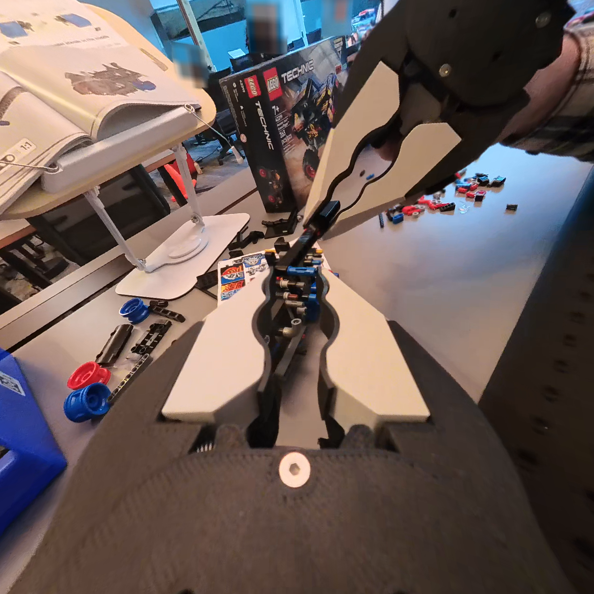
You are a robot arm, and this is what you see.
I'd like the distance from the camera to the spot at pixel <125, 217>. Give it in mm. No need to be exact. 1229
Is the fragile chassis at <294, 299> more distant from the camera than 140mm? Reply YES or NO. YES
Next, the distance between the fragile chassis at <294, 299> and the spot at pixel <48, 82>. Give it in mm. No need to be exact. 347
